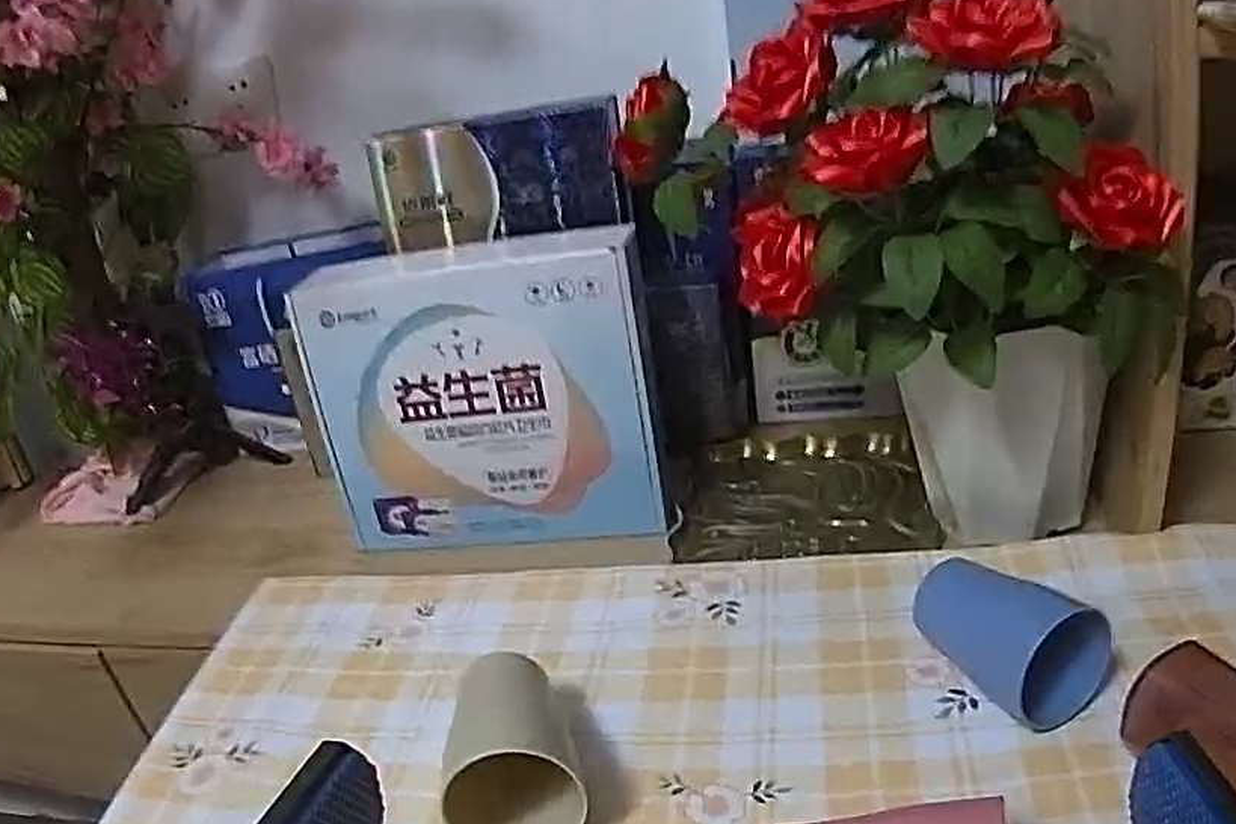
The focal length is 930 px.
Looking through the camera, the blue cup near (1028, 648) is about 17 inches away.
The distance between the lens and the rose pot near (1002, 458) is 24 inches.
Between the beige cup near (516, 805) and the rose pot near (1002, 458), the distance is 15 inches.
